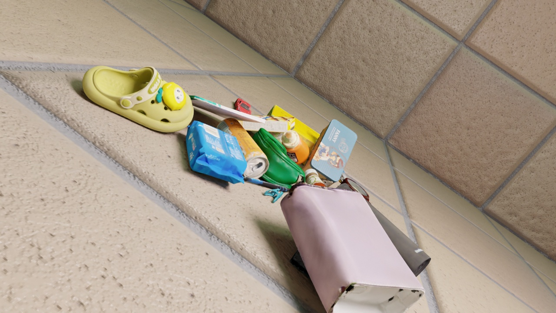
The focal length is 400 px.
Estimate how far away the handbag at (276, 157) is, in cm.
85.3
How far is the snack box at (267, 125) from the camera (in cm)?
100.1
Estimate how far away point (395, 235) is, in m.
0.818
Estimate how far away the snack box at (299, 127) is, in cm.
113.4
